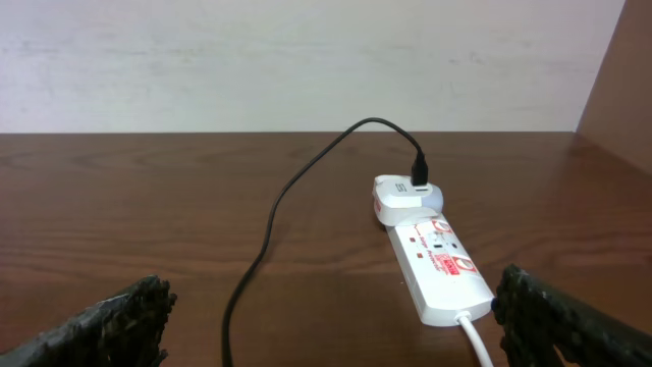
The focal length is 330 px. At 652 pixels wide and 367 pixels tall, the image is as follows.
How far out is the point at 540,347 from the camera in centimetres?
8.1

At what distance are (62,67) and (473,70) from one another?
69.8 centimetres

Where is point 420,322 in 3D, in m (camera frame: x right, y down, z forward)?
(0.081, 0.117, 0.272)

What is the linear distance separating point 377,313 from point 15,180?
512 millimetres

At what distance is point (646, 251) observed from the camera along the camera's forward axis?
0.357 metres

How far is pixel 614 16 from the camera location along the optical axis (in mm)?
564

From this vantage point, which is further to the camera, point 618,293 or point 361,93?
point 361,93

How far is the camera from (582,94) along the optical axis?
63.1 cm

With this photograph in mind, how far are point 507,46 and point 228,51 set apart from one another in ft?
1.581

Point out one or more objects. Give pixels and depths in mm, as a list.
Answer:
- socket (438,267): 293 mm

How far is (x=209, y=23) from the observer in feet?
1.706

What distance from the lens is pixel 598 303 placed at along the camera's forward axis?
29.5 cm

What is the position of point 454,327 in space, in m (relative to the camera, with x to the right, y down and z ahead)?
(0.107, 0.119, 0.267)

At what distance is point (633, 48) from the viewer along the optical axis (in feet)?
1.794

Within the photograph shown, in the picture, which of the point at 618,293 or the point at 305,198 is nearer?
the point at 618,293

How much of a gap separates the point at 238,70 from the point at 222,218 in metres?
0.289

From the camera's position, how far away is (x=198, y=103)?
1.908ft

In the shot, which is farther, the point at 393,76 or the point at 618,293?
the point at 393,76
